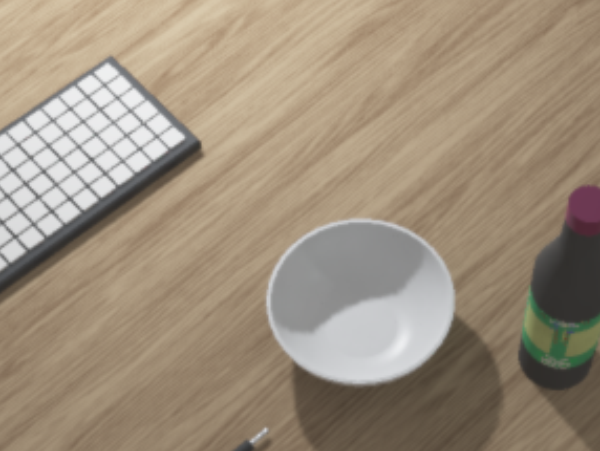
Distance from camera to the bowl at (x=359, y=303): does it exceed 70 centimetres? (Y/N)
Y
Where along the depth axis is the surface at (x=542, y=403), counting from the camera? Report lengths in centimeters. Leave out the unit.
115.2
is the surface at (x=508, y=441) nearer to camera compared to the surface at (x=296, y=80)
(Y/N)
Y
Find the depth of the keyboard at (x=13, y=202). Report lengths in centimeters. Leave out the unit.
126.2
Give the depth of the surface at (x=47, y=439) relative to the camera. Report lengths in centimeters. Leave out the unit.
115.8
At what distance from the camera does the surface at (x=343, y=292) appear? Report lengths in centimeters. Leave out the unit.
121.0
